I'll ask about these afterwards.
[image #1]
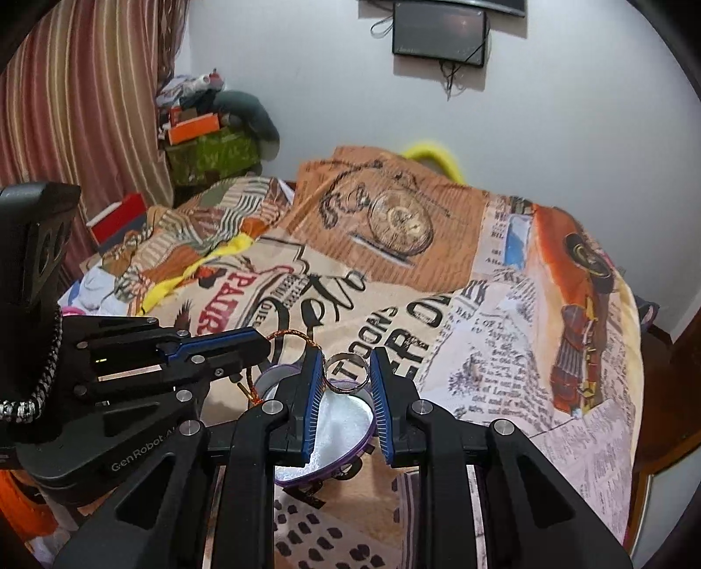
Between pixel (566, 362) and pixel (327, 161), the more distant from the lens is pixel (327, 161).
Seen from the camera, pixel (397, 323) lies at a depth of 273mm.
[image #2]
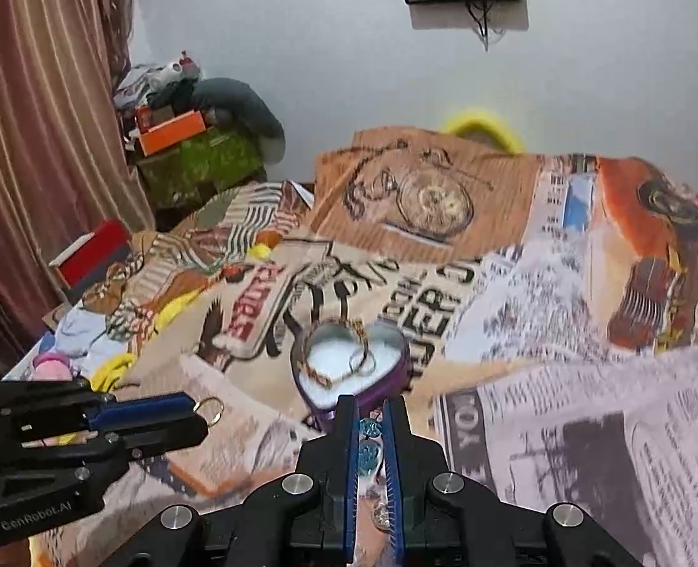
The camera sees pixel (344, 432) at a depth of 97mm.
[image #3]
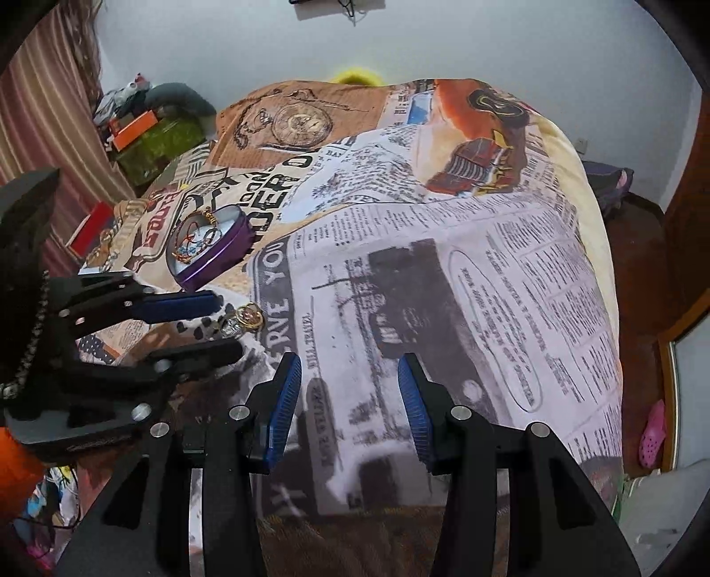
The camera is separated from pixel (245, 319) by 179mm.
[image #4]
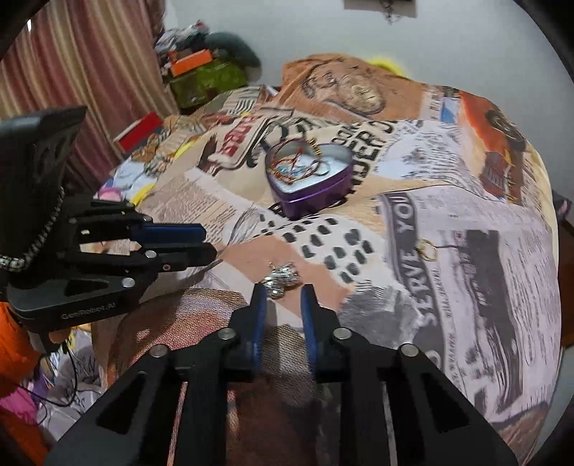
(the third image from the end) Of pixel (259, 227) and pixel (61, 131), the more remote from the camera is pixel (61, 131).
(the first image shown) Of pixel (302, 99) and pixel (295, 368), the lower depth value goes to pixel (295, 368).
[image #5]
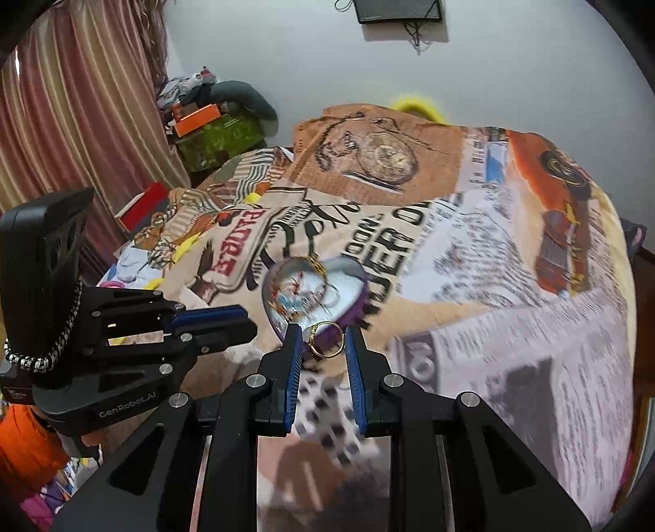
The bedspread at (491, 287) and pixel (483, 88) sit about 1208mm from each other.
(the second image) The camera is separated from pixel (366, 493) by 210mm.
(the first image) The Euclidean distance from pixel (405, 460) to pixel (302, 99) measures 1576mm.
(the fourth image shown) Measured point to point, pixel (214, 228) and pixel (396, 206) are 177mm apart.
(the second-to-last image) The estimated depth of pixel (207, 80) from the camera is 1178mm.
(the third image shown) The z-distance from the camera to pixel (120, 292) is 128mm.
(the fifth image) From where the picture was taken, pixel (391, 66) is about 911mm away.
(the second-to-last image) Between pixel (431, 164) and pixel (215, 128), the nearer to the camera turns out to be pixel (431, 164).
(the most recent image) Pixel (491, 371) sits 142mm from the camera.
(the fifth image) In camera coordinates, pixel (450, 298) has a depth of 205mm.
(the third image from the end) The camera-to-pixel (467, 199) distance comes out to 244mm.
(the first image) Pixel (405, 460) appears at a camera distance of 65mm.
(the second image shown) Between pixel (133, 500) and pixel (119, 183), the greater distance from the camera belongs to pixel (119, 183).
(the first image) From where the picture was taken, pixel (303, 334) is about 256mm away.
